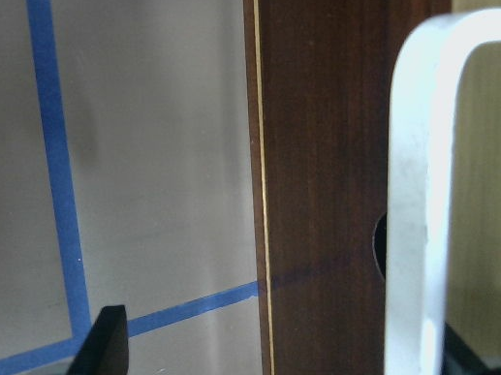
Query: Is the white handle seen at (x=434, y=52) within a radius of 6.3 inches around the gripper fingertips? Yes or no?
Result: yes
